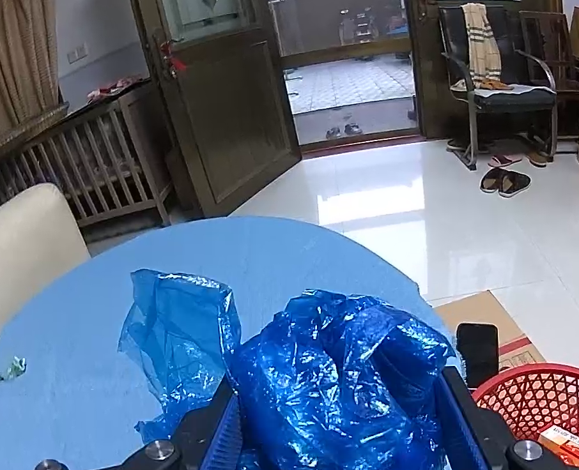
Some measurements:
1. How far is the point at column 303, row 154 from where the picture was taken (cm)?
277.1 cm.
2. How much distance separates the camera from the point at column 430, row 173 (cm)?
The point at column 430, row 173 sits about 212.1 cm away.
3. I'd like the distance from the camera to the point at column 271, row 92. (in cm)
Around 234.8 cm.
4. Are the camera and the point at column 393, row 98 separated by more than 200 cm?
yes
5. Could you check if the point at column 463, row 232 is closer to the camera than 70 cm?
no
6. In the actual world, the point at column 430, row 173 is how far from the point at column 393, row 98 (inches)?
37.9 in or so.
